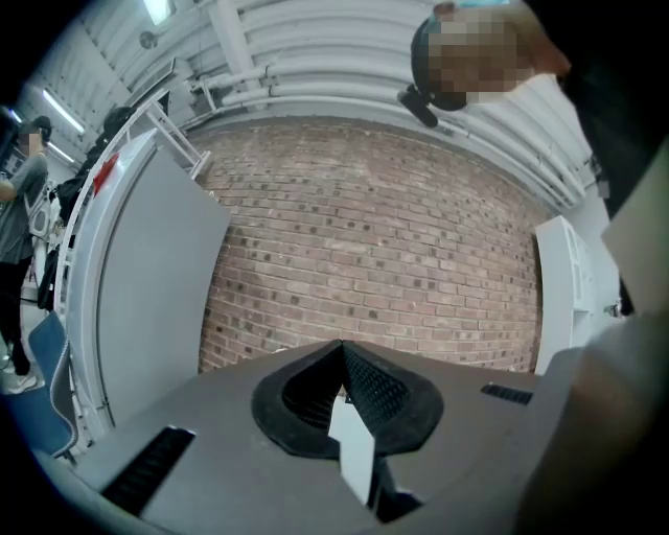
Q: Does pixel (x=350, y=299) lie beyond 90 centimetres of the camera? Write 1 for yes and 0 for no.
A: 0
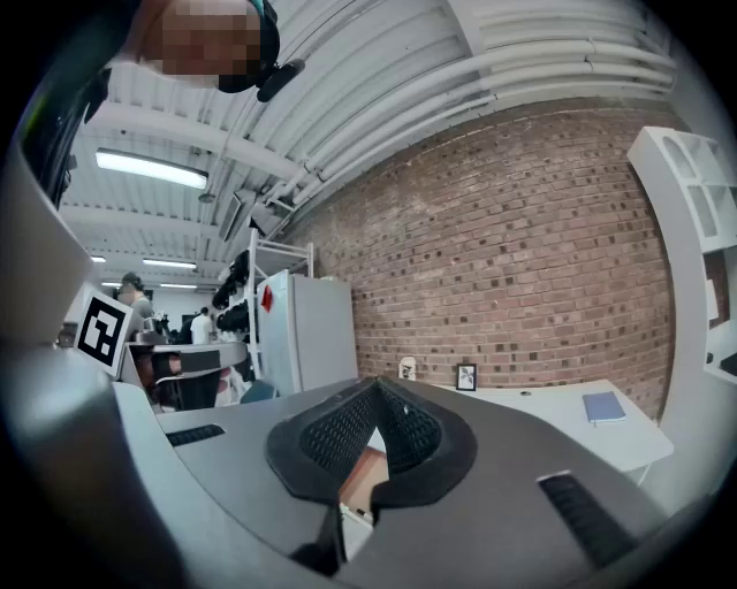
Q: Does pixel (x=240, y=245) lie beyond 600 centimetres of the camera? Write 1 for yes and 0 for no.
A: 0
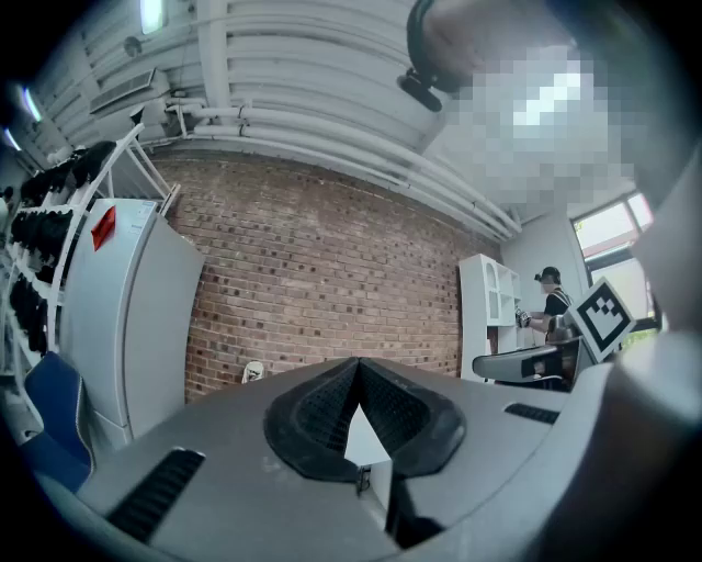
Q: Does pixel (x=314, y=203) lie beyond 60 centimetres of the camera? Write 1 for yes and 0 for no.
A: 1
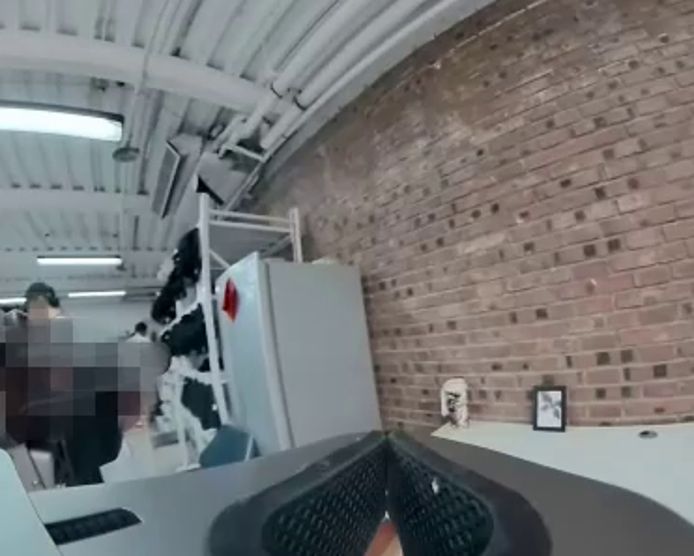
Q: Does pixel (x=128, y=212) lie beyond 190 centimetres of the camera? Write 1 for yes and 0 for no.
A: 1
